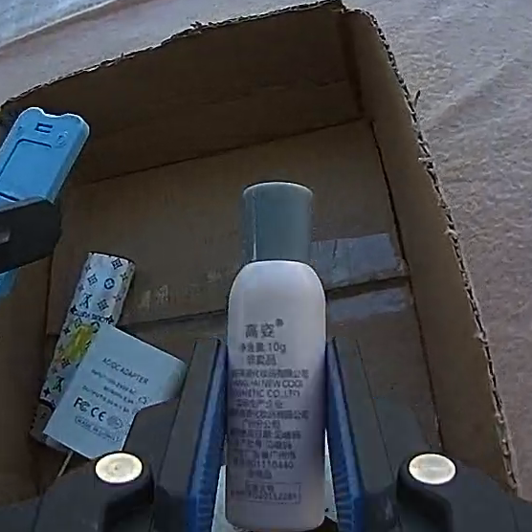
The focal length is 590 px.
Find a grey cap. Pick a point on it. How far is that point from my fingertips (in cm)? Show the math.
Where the fingertips would meet: pixel (278, 367), depth ≈ 12.9 cm
Grey cap: pixel (278, 210), depth ≈ 12.9 cm
Ahead = object depth - fingertip depth = 12.9 - 12.9 = 0.0 cm
Right of the fingertips ≈ 0.0 cm
Down from the fingertips ≈ -3.5 cm
Distance = √(ahead² + right² + down²) = √(0.0² + 0.0² + (-3.5)²) = 3.5 cm
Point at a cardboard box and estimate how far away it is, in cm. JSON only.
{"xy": [299, 95], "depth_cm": 24.9}
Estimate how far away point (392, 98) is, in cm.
19.7
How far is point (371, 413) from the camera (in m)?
0.093
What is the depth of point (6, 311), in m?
0.220
